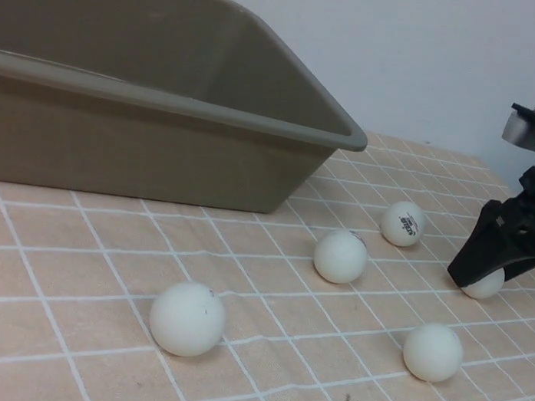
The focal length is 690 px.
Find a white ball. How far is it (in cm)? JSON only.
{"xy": [186, 317], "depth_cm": 34.5}
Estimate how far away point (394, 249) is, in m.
0.608
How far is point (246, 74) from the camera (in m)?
0.600
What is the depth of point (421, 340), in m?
0.455
